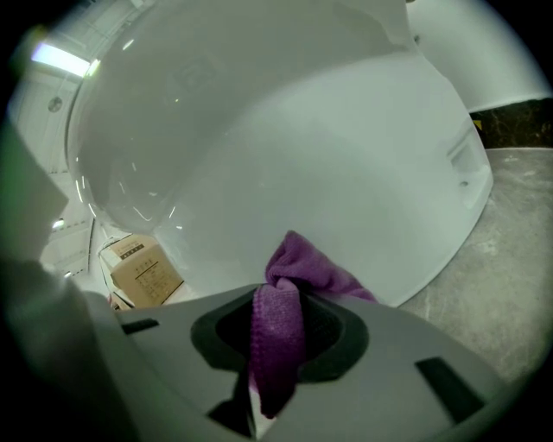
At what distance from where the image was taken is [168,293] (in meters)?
0.86

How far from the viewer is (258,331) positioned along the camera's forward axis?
6.5cm

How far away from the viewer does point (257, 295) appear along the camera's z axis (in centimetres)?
7.9

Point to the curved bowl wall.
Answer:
(328, 164)

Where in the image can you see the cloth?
(289, 285)

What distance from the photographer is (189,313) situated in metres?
0.05

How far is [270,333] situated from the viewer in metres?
0.06
